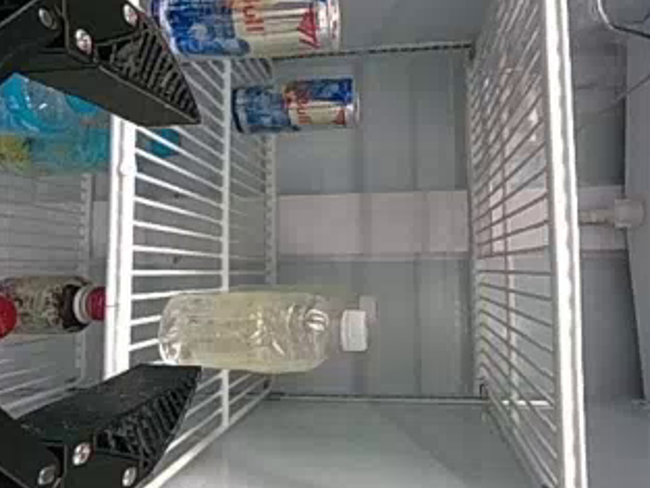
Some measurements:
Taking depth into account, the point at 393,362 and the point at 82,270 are 47 cm apart.
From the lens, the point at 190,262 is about 67 cm away.
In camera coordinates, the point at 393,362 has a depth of 62 cm.
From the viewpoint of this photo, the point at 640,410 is 49 cm away.
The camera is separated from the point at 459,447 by 42 cm.
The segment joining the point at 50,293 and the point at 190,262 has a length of 19 cm.
